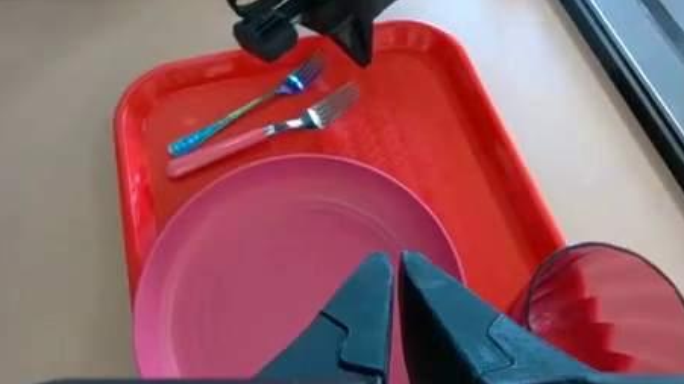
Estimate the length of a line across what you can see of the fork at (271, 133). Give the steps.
True size ~ 19.7 cm
Edges: (172, 177), (357, 96)
Size in the image = sqrt((357 - 172)**2 + (177 - 96)**2) = 202 px
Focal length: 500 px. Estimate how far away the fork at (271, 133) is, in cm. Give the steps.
Distance from the camera = focal length * true size / size in the image = 500 * 19.7 / 202 = 48.8 cm
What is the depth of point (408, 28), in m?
0.53
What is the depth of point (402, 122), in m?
0.50
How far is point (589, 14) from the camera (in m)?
0.56
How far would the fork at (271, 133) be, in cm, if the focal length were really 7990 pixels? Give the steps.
Distance from the camera = focal length * true size / size in the image = 7990 * 19.7 / 202 = 779.2 cm
